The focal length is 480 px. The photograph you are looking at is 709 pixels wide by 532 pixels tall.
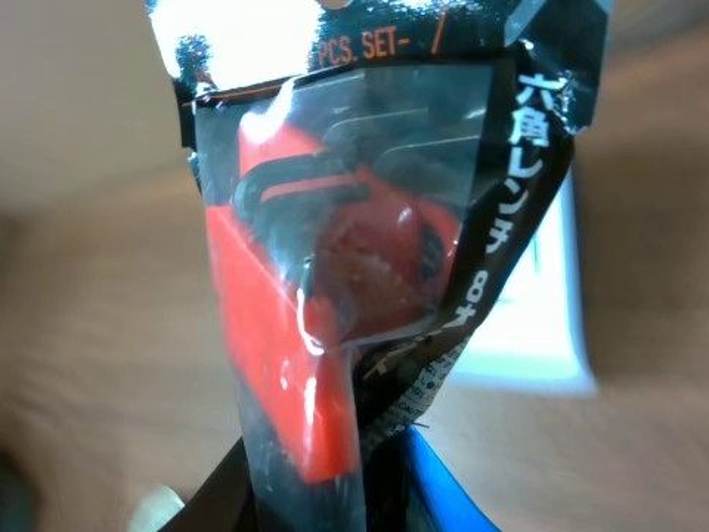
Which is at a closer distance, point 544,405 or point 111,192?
point 544,405

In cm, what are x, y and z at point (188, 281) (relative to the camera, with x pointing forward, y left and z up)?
(41.4, 14.6, -1.4)

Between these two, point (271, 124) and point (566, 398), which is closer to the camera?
point (271, 124)

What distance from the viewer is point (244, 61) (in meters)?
0.077

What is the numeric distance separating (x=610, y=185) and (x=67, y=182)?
592 mm

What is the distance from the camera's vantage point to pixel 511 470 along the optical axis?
0.730ft

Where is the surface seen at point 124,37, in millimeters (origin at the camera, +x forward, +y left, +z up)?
(321, 159, 158)

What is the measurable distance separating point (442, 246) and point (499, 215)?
1.0cm

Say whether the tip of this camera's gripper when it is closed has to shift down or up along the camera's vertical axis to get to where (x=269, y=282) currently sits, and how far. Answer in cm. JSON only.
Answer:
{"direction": "up", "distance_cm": 3.2}

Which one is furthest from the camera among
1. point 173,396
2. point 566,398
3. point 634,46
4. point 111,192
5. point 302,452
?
point 111,192

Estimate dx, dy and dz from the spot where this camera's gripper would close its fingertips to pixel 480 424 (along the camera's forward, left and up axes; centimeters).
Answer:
(14.2, -6.6, -4.3)

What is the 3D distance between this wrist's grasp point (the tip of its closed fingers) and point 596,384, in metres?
0.165

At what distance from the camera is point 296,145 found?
0.074m

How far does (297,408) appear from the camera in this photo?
6.3 cm

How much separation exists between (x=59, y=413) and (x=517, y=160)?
20.82 inches

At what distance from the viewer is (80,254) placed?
55.8 centimetres

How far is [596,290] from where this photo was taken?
0.229 m

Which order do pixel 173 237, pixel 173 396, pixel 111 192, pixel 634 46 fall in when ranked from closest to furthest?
pixel 634 46 < pixel 173 396 < pixel 173 237 < pixel 111 192

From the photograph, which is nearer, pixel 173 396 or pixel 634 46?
pixel 634 46

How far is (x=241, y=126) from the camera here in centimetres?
7.7

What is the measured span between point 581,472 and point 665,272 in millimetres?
95

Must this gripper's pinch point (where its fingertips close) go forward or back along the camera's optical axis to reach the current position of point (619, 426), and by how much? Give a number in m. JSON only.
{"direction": "forward", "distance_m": 0.111}

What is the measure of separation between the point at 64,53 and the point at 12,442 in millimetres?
410

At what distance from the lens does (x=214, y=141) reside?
0.079 metres

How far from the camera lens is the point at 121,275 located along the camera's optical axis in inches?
19.05

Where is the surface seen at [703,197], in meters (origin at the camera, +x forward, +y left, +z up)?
(0.217, -0.155, 0.031)
